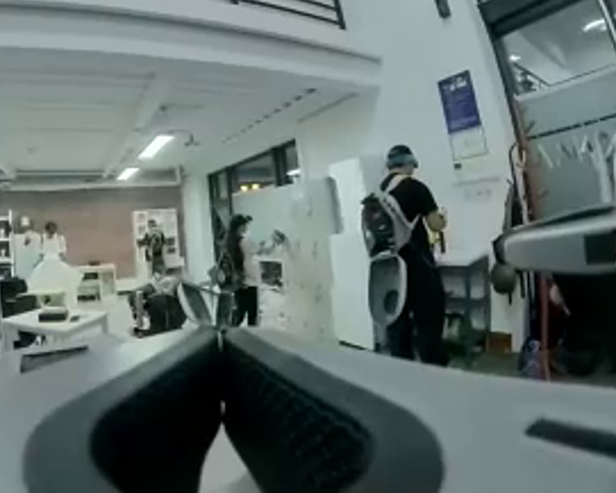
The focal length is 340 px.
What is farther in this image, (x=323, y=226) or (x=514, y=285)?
(x=323, y=226)

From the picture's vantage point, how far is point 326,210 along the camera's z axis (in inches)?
137.71

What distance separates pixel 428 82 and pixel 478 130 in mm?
629

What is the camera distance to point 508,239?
243 millimetres

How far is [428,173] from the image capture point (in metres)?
3.04

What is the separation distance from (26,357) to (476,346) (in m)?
2.98

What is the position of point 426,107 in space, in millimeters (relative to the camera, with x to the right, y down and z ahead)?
(1090, -1173, 2909)

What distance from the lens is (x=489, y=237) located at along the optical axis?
2.74 m

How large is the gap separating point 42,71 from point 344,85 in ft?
8.95

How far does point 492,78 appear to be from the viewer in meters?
2.46

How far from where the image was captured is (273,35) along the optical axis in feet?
7.62

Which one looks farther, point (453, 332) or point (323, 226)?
point (323, 226)

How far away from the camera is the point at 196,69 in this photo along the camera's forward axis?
2.14 meters

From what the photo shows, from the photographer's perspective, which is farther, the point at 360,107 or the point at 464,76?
the point at 360,107

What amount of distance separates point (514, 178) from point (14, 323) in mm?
4185

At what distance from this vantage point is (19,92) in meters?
2.23

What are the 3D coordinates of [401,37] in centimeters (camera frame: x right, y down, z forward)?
(97.1, -190.1, 289.9)

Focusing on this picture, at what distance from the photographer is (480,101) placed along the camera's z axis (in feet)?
8.38

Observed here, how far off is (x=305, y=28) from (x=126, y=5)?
4.894 ft

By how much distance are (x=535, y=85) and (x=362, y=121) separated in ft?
5.45

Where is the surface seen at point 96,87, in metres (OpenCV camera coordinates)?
(-1.936, -1.440, 2.539)
